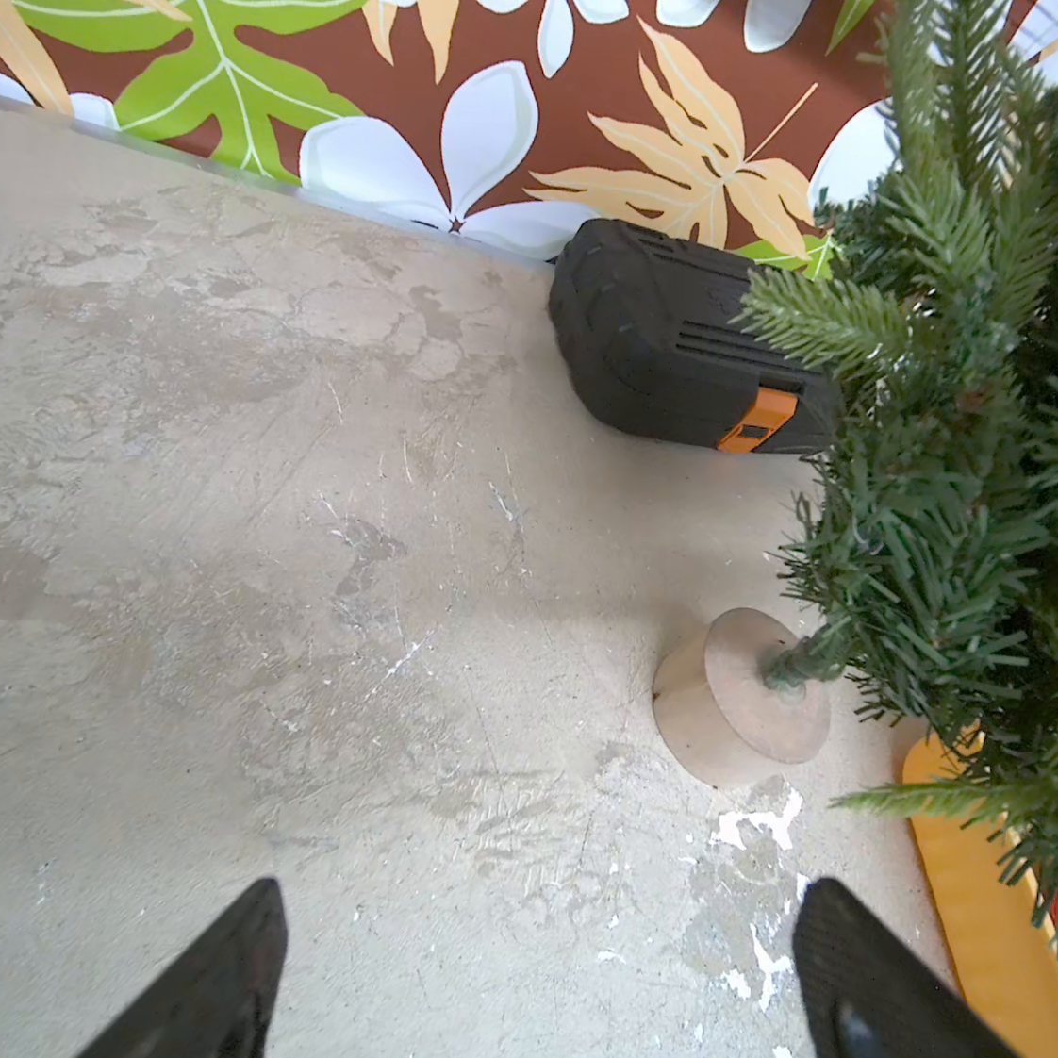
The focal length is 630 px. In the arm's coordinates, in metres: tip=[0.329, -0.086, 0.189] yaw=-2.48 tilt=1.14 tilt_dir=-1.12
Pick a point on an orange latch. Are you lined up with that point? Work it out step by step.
Orange latch: pixel (768, 408)
Where the gripper would land if lowered straight down: (344, 993)
Error right in the picture ≈ 0.218 m
Error up in the picture ≈ 0.317 m
Picture right, in the arm's axes = (cos(yaw), sin(yaw)) = (cos(-2.48), sin(-2.48)) = (-0.789, -0.614)
Picture up, in the arm's axes = (-sin(yaw), cos(yaw)) = (0.614, -0.789)
Move = error right × picture right + error up × picture up = 0.218 × (-0.789, -0.614) + 0.317 × (0.614, -0.789) = (0.023, -0.384) m
Goal = tip + move = (0.329, -0.086) + (0.023, -0.384) = (0.352, -0.470) m
Length of the move = √(0.023² + (-0.384)²) = 0.385 m
Lined up (within 0.02 m)? 0.385 ≥ 0.02, so no
